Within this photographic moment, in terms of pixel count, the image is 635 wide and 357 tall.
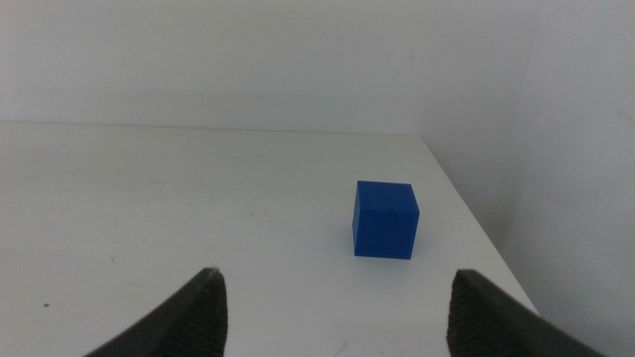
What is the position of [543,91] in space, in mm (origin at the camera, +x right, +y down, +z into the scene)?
(301, -115, 583)

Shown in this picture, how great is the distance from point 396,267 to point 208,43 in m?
0.384

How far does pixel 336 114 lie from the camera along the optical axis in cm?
63.8

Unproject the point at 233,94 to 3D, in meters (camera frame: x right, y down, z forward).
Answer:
(-0.107, -0.119, 0.618)

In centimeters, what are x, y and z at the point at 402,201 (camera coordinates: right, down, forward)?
(7.8, 1.8, 38.2)

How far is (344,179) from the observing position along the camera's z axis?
523 millimetres

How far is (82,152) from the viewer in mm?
549

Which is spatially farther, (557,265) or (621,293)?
(557,265)

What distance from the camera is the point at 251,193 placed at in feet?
1.580

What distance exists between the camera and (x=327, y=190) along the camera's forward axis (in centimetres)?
49.8

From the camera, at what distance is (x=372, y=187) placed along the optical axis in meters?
0.402

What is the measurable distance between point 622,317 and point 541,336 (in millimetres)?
450

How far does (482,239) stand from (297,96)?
319mm

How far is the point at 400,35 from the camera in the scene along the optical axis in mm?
595

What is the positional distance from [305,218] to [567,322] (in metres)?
0.335

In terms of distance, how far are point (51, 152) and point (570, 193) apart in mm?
617

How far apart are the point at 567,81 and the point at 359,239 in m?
0.348

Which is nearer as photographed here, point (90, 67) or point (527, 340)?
point (527, 340)

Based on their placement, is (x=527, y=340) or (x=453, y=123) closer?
(x=527, y=340)

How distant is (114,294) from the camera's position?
0.338 metres

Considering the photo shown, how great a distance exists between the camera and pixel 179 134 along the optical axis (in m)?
0.616

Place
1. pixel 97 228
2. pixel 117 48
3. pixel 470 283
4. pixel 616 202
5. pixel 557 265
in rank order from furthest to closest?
pixel 117 48, pixel 557 265, pixel 616 202, pixel 97 228, pixel 470 283

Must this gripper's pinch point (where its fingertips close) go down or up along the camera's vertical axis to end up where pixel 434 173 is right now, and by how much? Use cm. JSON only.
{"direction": "up", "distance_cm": 4.2}

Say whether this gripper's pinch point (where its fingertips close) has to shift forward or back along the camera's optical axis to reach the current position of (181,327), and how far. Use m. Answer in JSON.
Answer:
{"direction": "back", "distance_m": 0.032}

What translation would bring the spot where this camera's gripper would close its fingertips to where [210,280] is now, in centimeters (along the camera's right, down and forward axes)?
(-3.1, -0.9, -1.3)

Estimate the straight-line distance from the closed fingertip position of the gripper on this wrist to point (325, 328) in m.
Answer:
0.213

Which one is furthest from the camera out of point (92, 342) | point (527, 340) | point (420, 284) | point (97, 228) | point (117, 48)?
point (117, 48)
